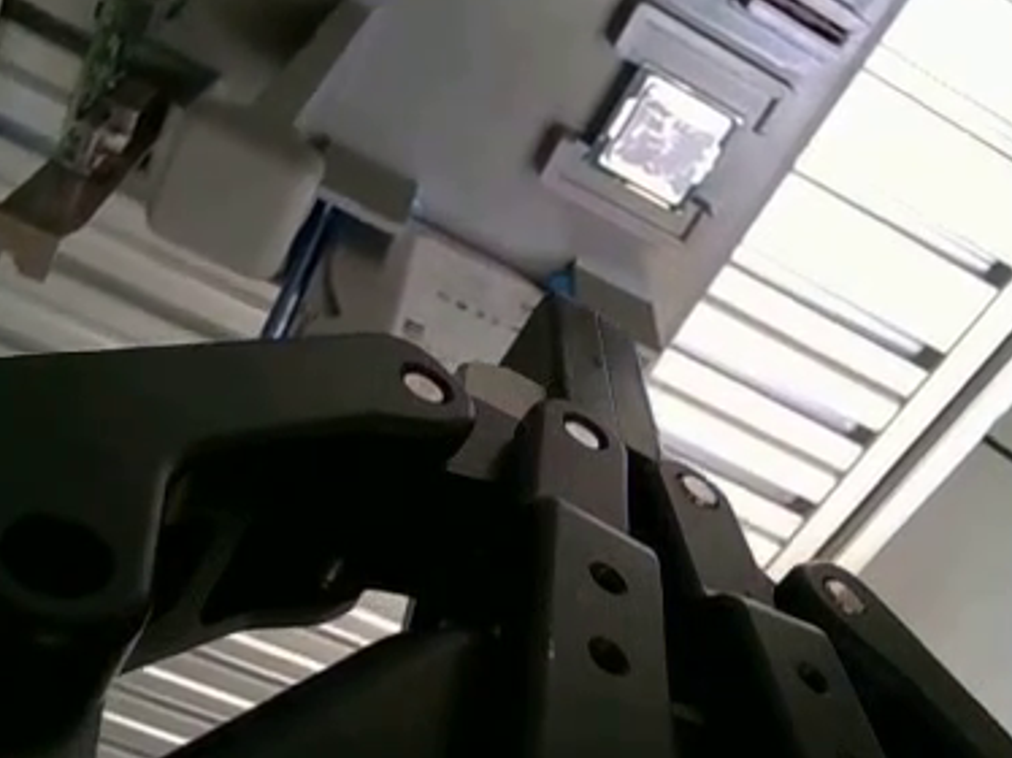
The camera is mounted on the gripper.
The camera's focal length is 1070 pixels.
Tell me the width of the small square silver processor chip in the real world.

1.4 inches

